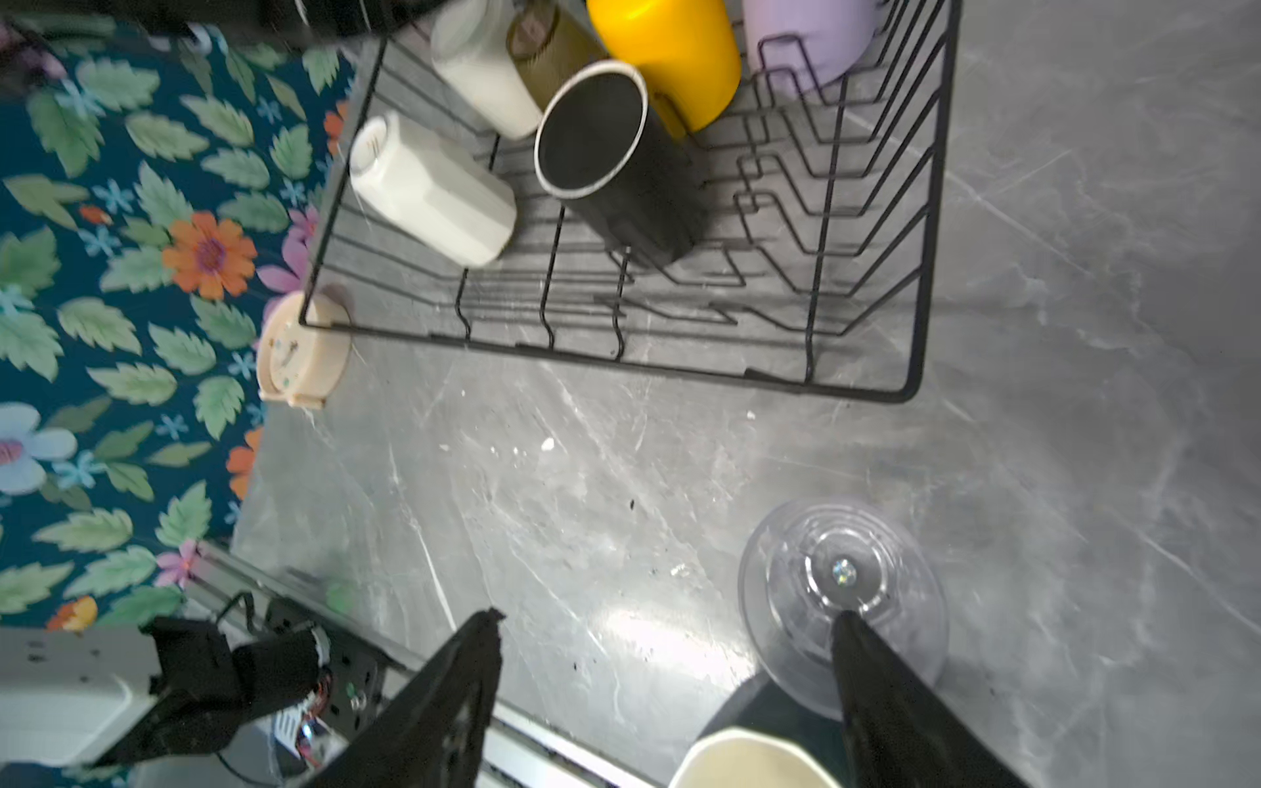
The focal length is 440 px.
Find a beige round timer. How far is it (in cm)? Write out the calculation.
Position in the image: (301, 352)
Edge pixels: (291, 405), (315, 295)
Size in pixels = sqrt((315 - 291)^2 + (405 - 295)^2) = 113 px
Actual size ≈ 12.2 cm
Depth = focal length * actual size / size in pixels = 440 * 12.2 / 113 = 47.5 cm
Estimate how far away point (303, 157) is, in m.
0.677
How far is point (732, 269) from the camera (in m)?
0.334
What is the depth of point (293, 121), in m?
0.662
